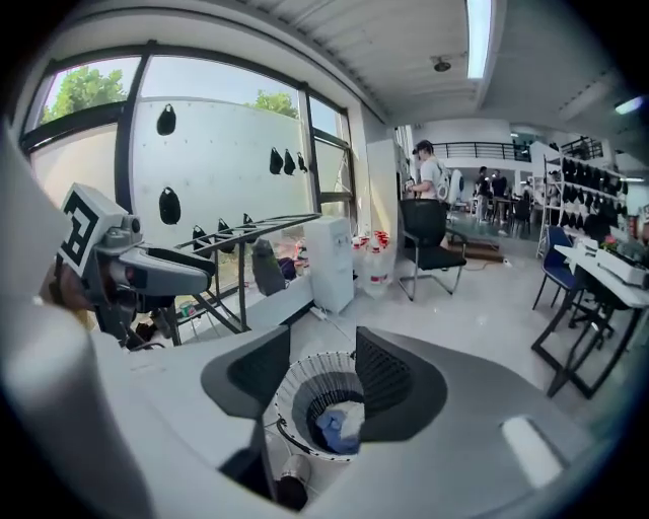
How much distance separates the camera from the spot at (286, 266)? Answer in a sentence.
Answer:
I'd say 5 ft.
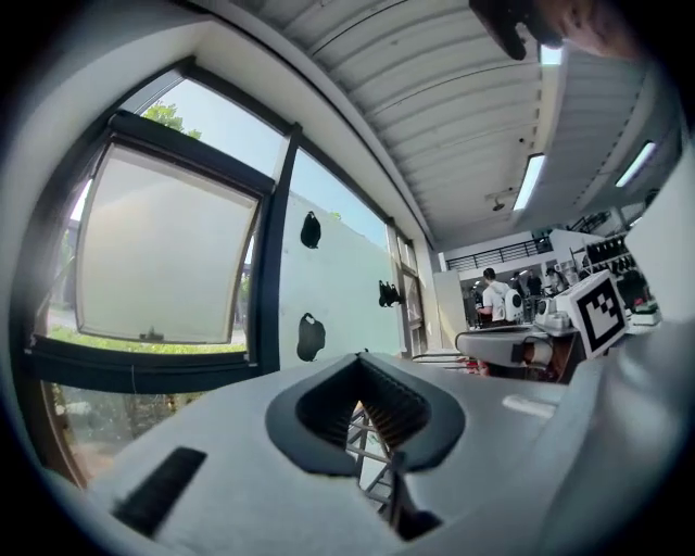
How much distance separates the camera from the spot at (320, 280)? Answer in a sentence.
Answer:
I'd say 3 ft.
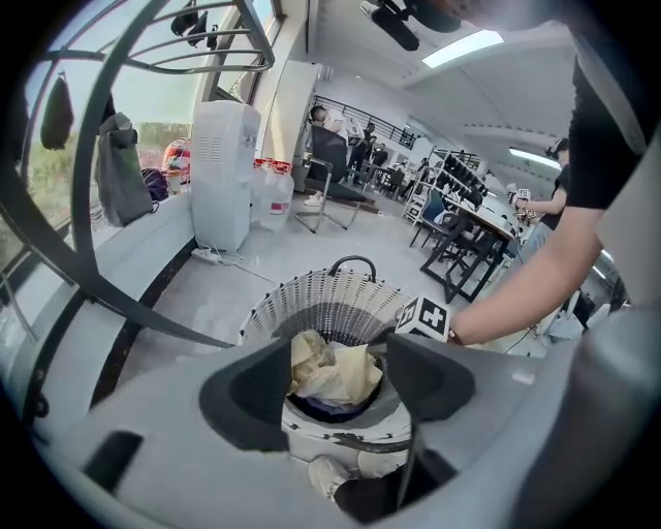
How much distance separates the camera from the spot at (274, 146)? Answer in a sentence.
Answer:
I'd say 6 ft.
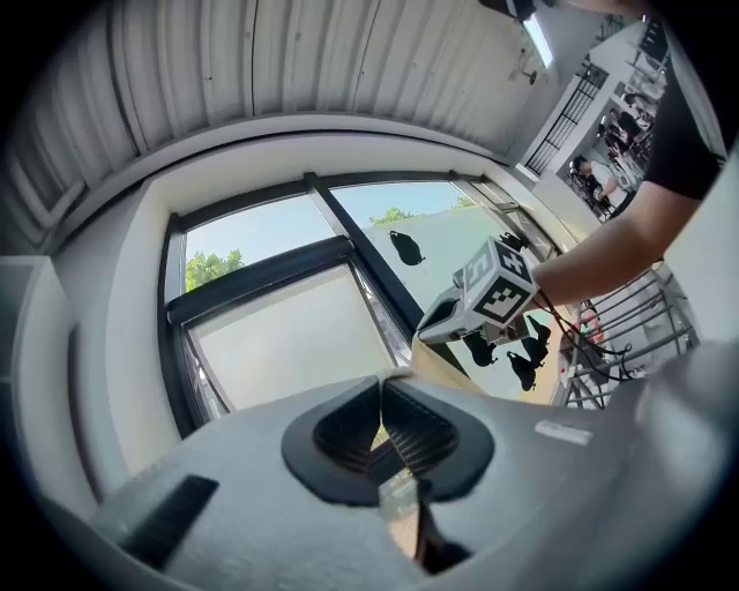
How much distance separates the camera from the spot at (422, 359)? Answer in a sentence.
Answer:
I'd say 1 ft.
